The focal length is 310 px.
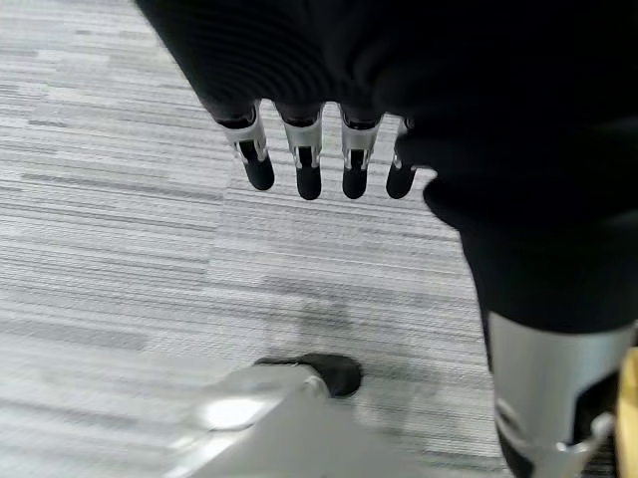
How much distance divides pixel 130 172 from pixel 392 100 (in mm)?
721

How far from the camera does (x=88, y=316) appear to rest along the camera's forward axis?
54.5cm

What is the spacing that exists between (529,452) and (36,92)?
103.2cm

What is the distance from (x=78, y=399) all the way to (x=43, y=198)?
0.391m

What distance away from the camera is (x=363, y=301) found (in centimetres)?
56.8

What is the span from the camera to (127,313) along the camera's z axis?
1.801 ft

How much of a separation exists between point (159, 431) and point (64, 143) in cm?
60.9

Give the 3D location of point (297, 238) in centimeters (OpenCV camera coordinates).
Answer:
(-5.5, -3.6, 60.3)

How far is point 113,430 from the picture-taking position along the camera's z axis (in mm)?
499

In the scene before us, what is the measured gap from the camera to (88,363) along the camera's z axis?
1.716 feet

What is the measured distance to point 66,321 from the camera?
0.541 meters

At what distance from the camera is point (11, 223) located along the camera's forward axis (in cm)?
59.1

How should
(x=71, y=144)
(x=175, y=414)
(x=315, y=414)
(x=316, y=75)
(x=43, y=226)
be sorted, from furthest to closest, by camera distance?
1. (x=71, y=144)
2. (x=43, y=226)
3. (x=175, y=414)
4. (x=315, y=414)
5. (x=316, y=75)

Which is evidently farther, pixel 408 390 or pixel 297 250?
pixel 297 250

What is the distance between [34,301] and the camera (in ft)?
1.801

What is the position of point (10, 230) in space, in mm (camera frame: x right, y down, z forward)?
(-595, -50, 587)

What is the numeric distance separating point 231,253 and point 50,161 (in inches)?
17.02

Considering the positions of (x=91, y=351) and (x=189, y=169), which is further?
(x=189, y=169)

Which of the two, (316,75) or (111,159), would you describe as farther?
(111,159)

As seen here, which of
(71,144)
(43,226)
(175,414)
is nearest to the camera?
(175,414)

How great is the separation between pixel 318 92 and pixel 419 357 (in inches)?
21.08

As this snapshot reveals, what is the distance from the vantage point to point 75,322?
0.541 m

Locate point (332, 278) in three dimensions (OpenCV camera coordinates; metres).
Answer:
(0.012, 0.040, 0.580)
